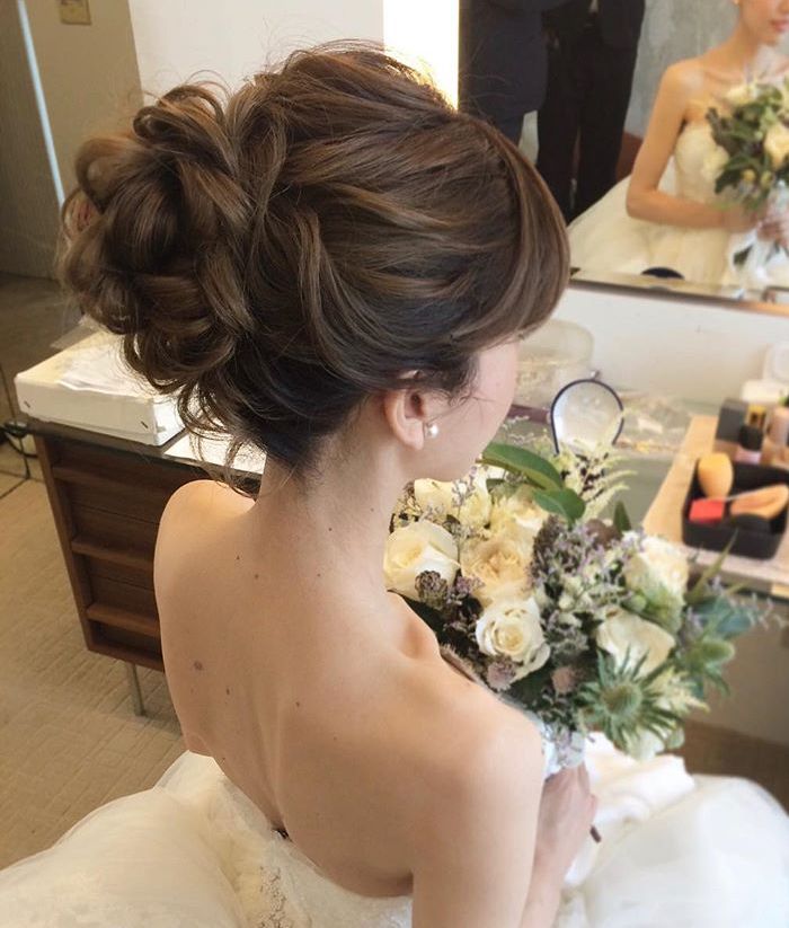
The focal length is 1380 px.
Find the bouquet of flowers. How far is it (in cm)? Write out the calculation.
Location: (564, 600)
Edges: (408, 488), (702, 698)
Size in the image = sqrt((702 - 408)**2 + (698 - 488)**2) = 361 px
Real size ~ 25.0 cm
Depth = focal length * real size / size in the image = 1380 * 25.0 / 361 = 95.6 cm
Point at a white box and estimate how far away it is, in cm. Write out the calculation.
Location: (97, 392)
Edges: (20, 372), (180, 422)
Size in the image = sqrt((180 - 20)**2 + (422 - 372)**2) = 168 px
Real size ~ 18.0 cm
Depth = focal length * real size / size in the image = 1380 * 18.0 / 168 = 147.9 cm
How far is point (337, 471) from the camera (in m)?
0.857
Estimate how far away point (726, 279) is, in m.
1.406
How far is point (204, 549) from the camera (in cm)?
99.0
